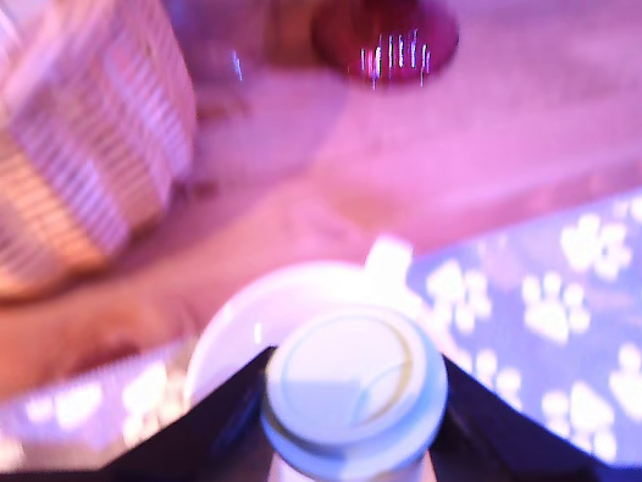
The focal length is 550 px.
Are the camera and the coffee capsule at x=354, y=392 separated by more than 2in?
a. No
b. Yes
b
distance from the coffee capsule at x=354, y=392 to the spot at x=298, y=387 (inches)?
0.4in.
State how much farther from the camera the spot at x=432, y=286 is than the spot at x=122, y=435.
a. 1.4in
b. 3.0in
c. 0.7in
a
